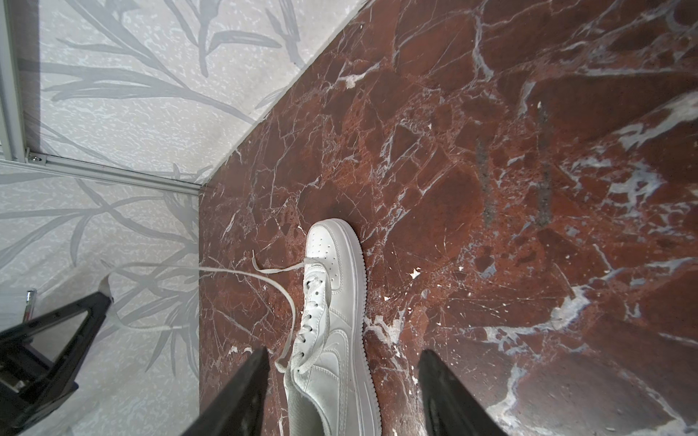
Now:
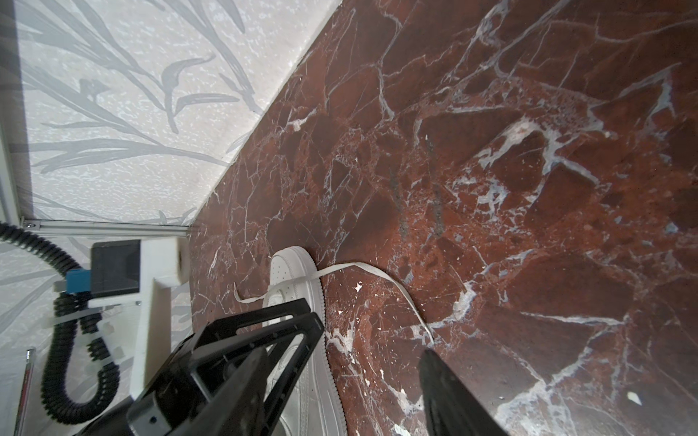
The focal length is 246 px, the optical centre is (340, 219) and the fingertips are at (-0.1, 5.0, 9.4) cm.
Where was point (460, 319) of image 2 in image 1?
[560, 328]
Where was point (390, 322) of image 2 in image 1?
[455, 319]
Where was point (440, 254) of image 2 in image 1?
[540, 248]
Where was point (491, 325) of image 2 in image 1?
[608, 342]
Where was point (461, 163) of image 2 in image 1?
[590, 140]
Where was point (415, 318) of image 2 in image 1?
[492, 319]
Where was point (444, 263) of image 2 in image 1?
[544, 260]
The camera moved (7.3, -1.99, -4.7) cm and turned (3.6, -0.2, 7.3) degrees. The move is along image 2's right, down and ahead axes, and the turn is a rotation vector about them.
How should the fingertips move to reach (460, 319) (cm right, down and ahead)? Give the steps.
Same point in image 1: (560, 328)
Lens distortion: small
With the camera's turn undone = (560, 328) rotated by (-3.6, 0.2, -7.3) degrees = (581, 317)
Disparity in x = 581 − 460 = 121 px
Pixels from centre = 581 − 340 = 241 px
Depth = (focal length × move right − pixels from centre × move ahead) ÷ disparity = (246 × 7.3 − 241 × (-4.7)) ÷ 121 = (1795.8 − (-1132.7)) ÷ 121 = 2928.5 ÷ 121 = 24.2 cm
Right of the camera ≈ 11.8 cm
Down from the camera ≈ 9.2 cm
From the fingertips = (right, down, depth) − fingertips = (11.8, 9.2, 24.2) − (-0.1, 5.0, 9.4) = (11.9, 4.2, 14.8) cm
Between the fingers? no
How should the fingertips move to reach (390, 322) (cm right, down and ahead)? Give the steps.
Same point in image 1: (455, 319)
Lens distortion: small
With the camera's turn undone = (455, 319) rotated by (-3.6, 0.2, -7.3) degrees = (472, 322)
Disparity in x = 472 − 390 = 82 px
Pixels from centre = 472 − 340 = 132 px
Depth = (focal length × move right − pixels from centre × move ahead) ÷ disparity = (246 × 7.3 − 132 × (-4.7)) ÷ 82 = (1795.8 − (-620.4)) ÷ 82 = 2416.2 ÷ 82 = 29.5 cm
Right of the camera ≈ 6.0 cm
Down from the camera ≈ 11.5 cm
From the fingertips = (right, down, depth) − fingertips = (6.0, 11.5, 29.5) − (-0.1, 5.0, 9.4) = (6.1, 6.5, 20.1) cm
Between the fingers? no
